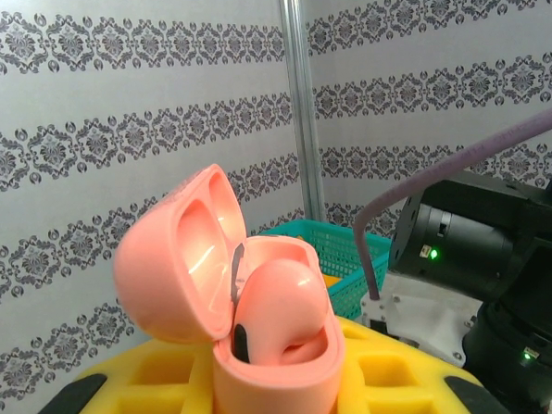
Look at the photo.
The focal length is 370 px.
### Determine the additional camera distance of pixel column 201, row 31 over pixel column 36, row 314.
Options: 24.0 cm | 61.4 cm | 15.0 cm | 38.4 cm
15.0 cm

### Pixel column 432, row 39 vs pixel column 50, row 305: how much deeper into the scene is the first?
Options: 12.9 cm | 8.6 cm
12.9 cm

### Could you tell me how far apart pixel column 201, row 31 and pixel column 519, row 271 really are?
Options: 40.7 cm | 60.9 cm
60.9 cm

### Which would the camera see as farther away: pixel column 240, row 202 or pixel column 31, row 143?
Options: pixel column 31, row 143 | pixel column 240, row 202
pixel column 240, row 202

